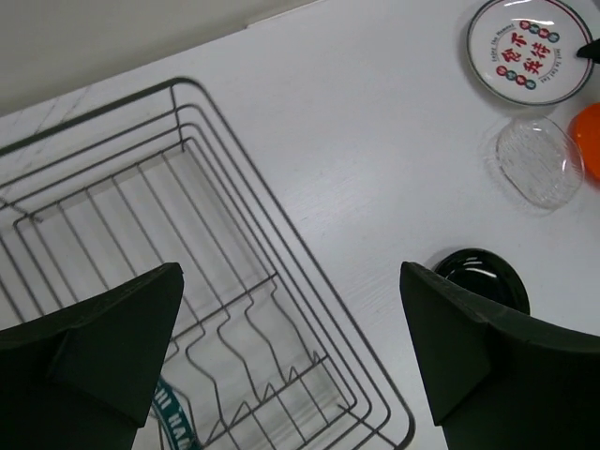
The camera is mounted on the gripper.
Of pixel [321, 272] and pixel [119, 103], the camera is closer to pixel [119, 103].
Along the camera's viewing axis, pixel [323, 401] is 42.2 cm out.
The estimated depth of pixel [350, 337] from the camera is 44.5 cm.
